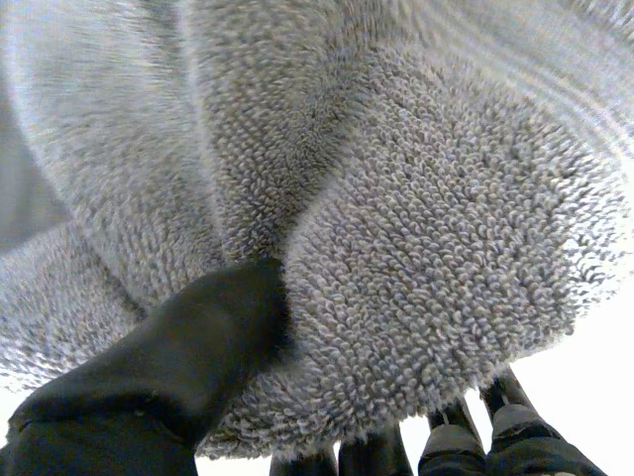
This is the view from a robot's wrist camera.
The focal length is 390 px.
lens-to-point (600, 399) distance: 59 cm
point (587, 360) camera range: 59 cm
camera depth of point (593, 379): 59 cm
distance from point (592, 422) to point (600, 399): 4 cm
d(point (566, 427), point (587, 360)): 12 cm
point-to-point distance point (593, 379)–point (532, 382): 8 cm
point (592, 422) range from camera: 60 cm
